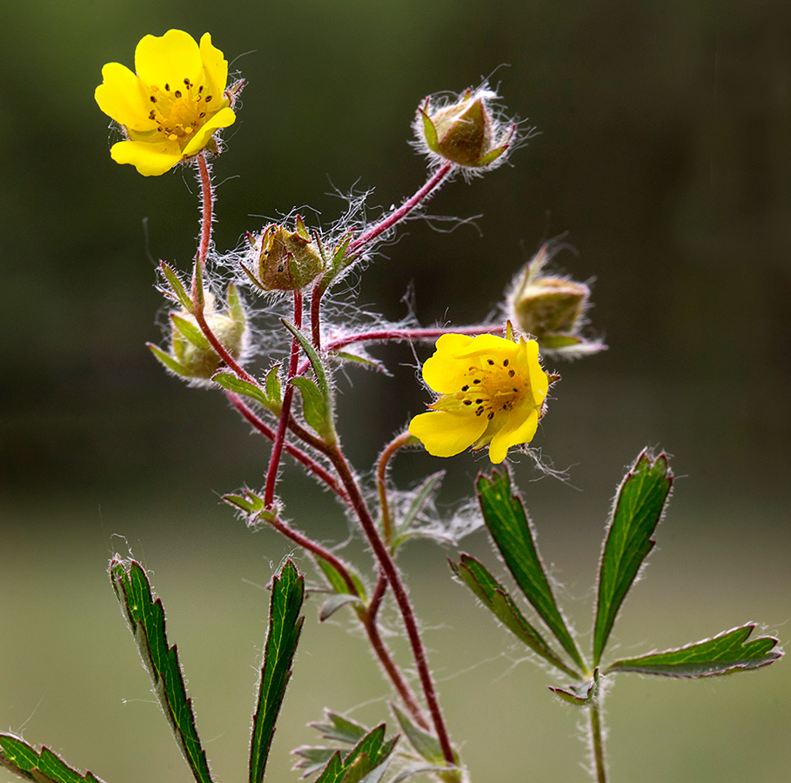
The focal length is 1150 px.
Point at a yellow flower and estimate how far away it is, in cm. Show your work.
Position in the image: (166, 101)
Edges: (128, 162), (208, 33)
Size in pixels = √((208 − 128)² + (162 − 33)²) = 152 px
Actual size ≈ 1.6 cm
Distance from the camera = focal length × actual size / size in pixels = 1150 × 1.6 / 152 = 12.1 cm
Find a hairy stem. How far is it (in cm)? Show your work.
Position in the image: (399, 598)
Edges: (334, 444), (454, 765)
Size in pixels = √((454 − 334)² + (765 − 444)²) = 343 px
Actual size ≈ 3.3 cm
Distance from the camera = focal length × actual size / size in pixels = 1150 × 3.3 / 343 = 11.1 cm
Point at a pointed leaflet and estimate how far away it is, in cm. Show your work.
Position in the image: (628, 539)
Edges: (593, 665), (660, 454)
Size in pixels = √((660 − 593)² + (665 − 454)²) = 221 px
Actual size ≈ 2.4 cm
Distance from the camera = focal length × actual size / size in pixels = 1150 × 2.4 / 221 = 12.5 cm
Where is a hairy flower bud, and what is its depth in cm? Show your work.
Position in the image: (550, 307)
Edges: (524, 268), (580, 351)
Size in pixels = √((580 − 524)² + (351 − 268)²) = 100 px
Actual size ≈ 1.3 cm
Distance from the camera = focal length × actual size / size in pixels = 1150 × 1.3 / 100 = 14.9 cm
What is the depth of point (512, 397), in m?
0.114
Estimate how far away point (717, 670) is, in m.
0.115
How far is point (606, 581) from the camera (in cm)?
12.7
